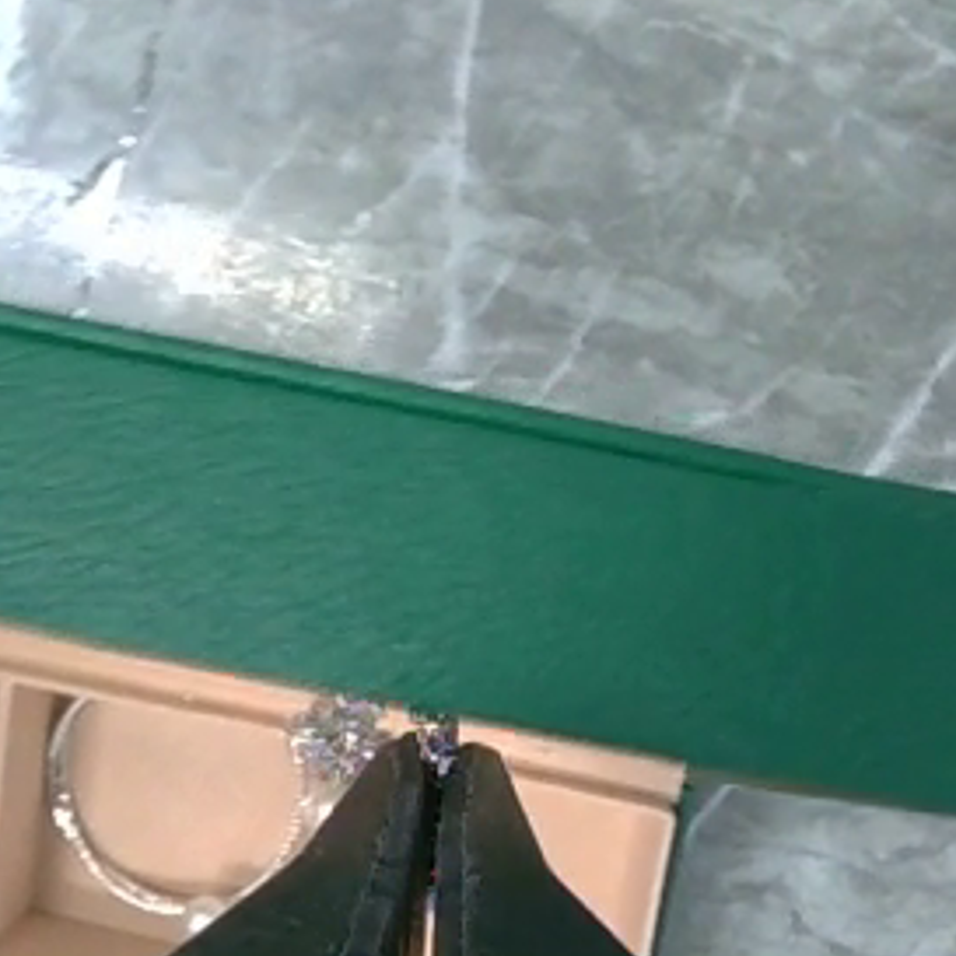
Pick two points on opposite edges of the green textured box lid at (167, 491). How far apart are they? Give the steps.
Actual size: about 2.8 cm
Edge pixels: (136, 650), (197, 345)
Size in the image = sqrt((197 - 136)^2 + (650 - 345)^2) = 311 px
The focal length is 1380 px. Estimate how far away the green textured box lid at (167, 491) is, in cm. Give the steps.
Depth = focal length * actual size / size in the image = 1380 * 2.8 / 311 = 12.4 cm
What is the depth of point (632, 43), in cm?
32.4
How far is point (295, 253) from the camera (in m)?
0.335
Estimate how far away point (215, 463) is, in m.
0.124
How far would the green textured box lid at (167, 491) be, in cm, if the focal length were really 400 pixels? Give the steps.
Depth = focal length * actual size / size in the image = 400 * 2.8 / 311 = 3.6 cm
